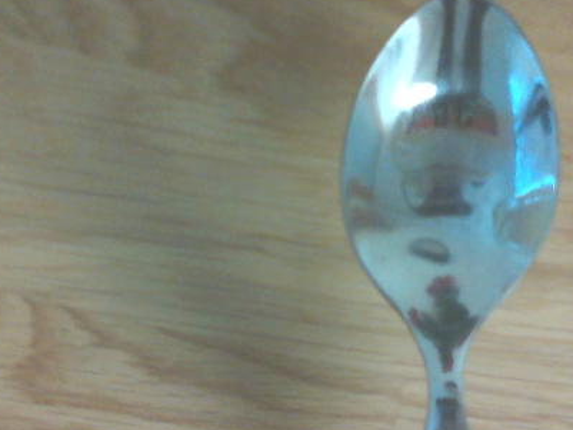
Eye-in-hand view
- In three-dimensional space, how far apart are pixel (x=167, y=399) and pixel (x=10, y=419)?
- 3.3 cm.
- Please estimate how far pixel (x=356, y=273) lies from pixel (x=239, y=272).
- 2.5 cm.
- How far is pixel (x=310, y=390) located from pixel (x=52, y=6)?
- 9.8 cm.
